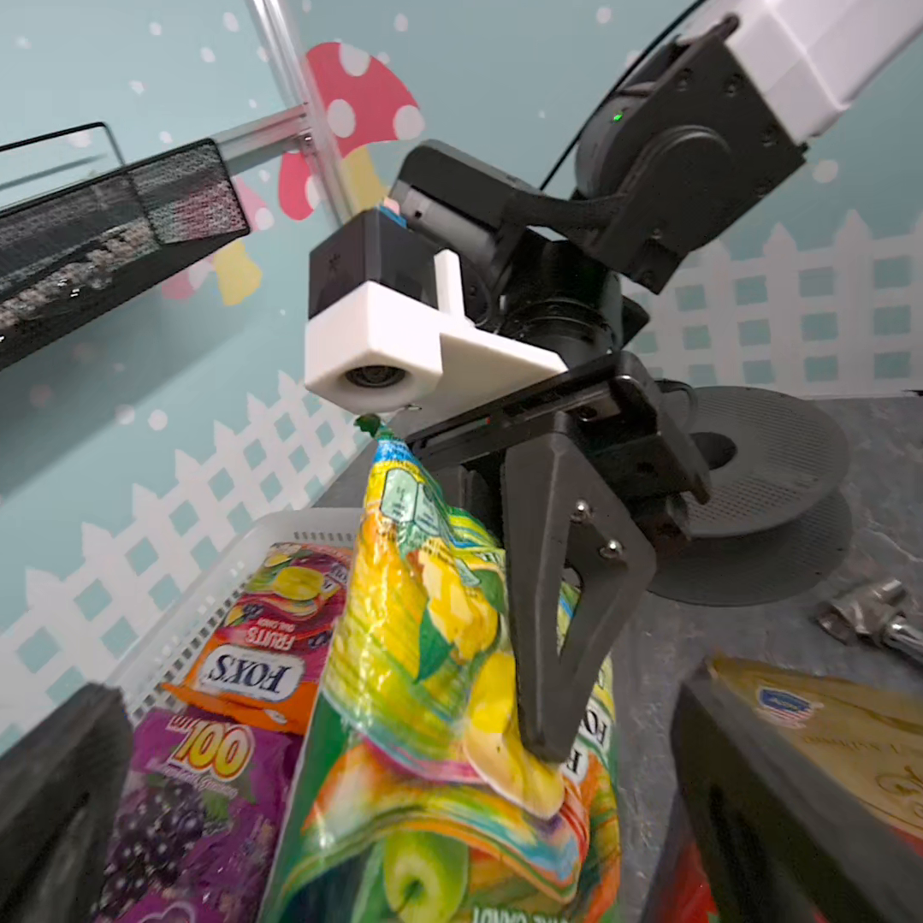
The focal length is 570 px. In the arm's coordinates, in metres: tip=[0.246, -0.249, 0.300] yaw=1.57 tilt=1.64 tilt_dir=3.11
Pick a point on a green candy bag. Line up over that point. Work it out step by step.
Green candy bag: pixel (434, 830)
Going straight down, the gripper lands at: (490, 912)
Gap right in the picture ≈ -0.006 m
Gap up in the picture ≈ 0.007 m
Picture right, in the arm's axes = (cos(yaw), sin(yaw)) = (cos(1.57), sin(1.57)) = (0.001, 1.000)
Picture up, in the arm's axes = (-sin(yaw), cos(yaw)) = (-1.000, 0.001)
Move = gap right × picture right + gap up × picture up = -0.006 × (0.001, 1.000) + 0.007 × (-1.000, 0.001) = (-0.007, -0.006) m
Goal = tip + move = (0.246, -0.249) + (-0.007, -0.006) = (0.239, -0.255) m
Length of the move = √((-0.007)² + (-0.006)²) = 0.009 m
Lined up before moving (within 0.02 m)? 0.009 < 0.02, so yes
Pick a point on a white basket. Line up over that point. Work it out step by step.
White basket: pixel (161, 659)
Going straight down, the gripper lands at: (490, 912)
Gap right in the picture ≈ -0.268 m
Gap up in the picture ≈ 0.278 m
Picture right, in the arm's axes = (cos(yaw), sin(yaw)) = (cos(1.57), sin(1.57)) = (0.001, 1.000)
Picture up, in the arm's axes = (-sin(yaw), cos(yaw)) = (-1.000, 0.001)
Move = gap right × picture right + gap up × picture up = -0.268 × (0.001, 1.000) + 0.278 × (-1.000, 0.001) = (-0.278, -0.268) m
Goal = tip + move = (0.246, -0.249) + (-0.278, -0.268) = (-0.032, -0.517) m
Length of the move = √((-0.278)² + (-0.268)²) = 0.386 m
Lined up before moving (within 0.02 m)? 0.386 ≥ 0.02, so no
